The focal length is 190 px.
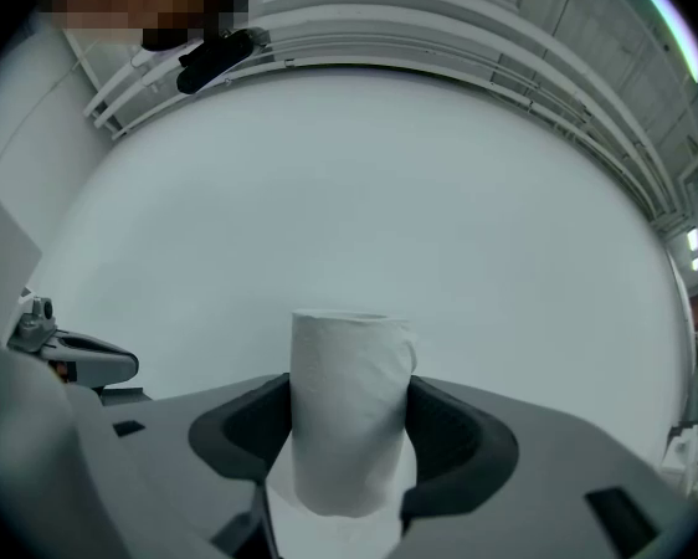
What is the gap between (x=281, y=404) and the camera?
0.094 m

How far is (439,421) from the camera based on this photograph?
2.72 inches

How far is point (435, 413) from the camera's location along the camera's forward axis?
73mm

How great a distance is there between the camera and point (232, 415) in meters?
0.056

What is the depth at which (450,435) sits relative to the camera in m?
0.060

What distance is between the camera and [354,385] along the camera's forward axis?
0.080m

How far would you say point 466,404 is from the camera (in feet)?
0.206

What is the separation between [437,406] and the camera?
72 millimetres
